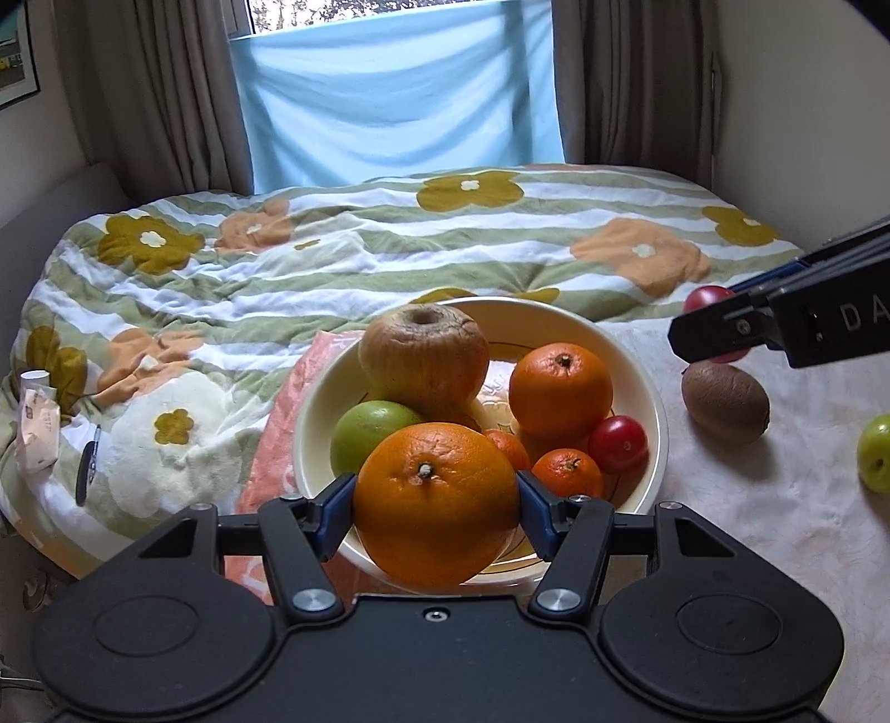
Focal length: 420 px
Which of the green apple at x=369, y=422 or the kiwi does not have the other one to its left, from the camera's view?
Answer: The green apple
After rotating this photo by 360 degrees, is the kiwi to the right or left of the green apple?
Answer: Right
